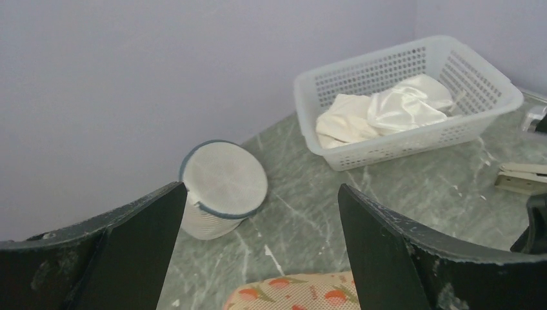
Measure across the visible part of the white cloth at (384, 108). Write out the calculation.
Actual span ≈ 28.3 cm
Edge pixels: (316, 126), (449, 93)
Span in pixels = √((449 − 316)² + (126 − 93)²) = 137 px
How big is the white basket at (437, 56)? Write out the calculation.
Actual span ≈ 35.6 cm
Edge pixels: (300, 126), (503, 75)
Span in pixels = √((503 − 300)² + (126 − 75)²) = 209 px
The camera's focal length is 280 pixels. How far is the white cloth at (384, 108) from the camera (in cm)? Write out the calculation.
Depth = focal length × actual span / span in pixels = 280 × 28.3 / 137 = 57.8 cm
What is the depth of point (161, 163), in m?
0.634
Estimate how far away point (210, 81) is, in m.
0.584
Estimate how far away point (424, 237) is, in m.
0.078
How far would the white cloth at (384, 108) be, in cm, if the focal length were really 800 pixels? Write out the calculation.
Depth = focal length × actual span / span in pixels = 800 × 28.3 / 137 = 165.3 cm
